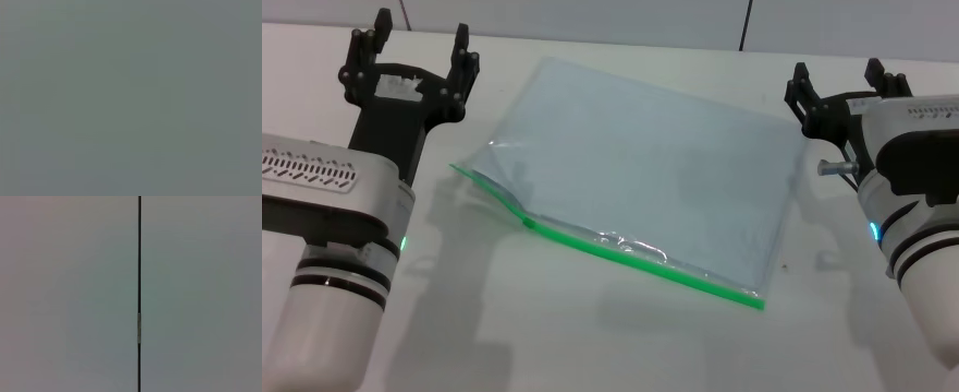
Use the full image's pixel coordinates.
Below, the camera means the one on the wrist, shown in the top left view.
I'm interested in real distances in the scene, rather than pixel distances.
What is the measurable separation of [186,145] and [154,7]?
4.39 inches

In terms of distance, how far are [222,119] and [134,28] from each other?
96mm

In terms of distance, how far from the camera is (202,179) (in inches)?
15.72

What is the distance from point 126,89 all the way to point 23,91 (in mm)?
79

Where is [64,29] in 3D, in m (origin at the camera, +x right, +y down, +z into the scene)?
(-0.052, -0.054, 0.407)

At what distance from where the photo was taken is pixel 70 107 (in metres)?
0.397

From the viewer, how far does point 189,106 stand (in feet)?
1.338

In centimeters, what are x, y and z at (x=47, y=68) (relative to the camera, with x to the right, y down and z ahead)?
(-6.4, -2.3, 40.0)

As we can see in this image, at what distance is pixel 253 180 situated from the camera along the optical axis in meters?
0.404

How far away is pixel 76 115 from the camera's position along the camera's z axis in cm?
39.6

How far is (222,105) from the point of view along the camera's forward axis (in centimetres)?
41.1

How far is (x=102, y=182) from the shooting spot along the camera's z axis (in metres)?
0.390

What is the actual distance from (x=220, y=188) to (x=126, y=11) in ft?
0.500

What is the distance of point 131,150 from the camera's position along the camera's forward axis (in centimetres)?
39.6

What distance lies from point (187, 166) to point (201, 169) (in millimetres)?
11

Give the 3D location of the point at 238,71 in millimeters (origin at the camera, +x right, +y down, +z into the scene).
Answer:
(82, -20, 418)

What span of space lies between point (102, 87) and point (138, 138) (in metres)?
0.048

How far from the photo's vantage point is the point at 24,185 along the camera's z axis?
384 mm
